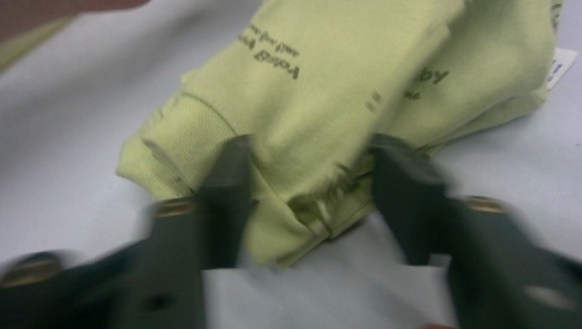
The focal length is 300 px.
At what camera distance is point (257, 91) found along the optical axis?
99 millimetres

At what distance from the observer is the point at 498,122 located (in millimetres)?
121

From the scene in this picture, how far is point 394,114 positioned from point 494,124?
5.2cm

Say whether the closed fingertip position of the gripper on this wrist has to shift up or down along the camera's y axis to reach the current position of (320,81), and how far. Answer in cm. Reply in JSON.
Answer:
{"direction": "up", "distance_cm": 3.3}

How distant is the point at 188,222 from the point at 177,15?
21.2cm

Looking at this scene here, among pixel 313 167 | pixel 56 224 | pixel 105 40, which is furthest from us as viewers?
pixel 105 40

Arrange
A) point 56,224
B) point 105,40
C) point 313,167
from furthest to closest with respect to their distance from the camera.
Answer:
point 105,40 → point 56,224 → point 313,167

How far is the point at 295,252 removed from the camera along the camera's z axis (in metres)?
0.103

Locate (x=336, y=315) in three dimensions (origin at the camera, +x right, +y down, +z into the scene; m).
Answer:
(0.016, 0.051, 0.100)

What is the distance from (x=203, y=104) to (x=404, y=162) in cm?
6.4

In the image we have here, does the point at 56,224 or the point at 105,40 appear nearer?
the point at 56,224

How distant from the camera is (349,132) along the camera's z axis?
3.58 inches

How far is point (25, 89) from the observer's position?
218 mm

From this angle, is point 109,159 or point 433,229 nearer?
point 433,229

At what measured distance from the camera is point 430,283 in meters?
0.098

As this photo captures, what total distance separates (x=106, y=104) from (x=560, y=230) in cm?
23.2

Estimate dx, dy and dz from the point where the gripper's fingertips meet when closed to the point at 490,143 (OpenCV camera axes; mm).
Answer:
(70, -15, 5)

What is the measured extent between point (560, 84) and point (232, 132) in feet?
0.459

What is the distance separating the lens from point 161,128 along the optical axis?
3.80 inches

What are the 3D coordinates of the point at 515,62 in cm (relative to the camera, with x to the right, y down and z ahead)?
(7.2, -3.3, 9.5)

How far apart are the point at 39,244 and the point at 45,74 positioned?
14.4cm

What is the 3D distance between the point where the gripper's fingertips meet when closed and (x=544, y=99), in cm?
10.2

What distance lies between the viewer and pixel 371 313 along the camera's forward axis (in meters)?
0.098

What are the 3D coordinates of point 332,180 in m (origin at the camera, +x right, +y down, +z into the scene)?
(0.013, 0.005, 0.090)

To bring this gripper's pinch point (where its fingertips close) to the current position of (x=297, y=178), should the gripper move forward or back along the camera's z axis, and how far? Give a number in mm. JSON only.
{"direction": "back", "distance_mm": 21}

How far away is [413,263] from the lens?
7.8cm

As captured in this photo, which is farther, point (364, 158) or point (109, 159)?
point (109, 159)
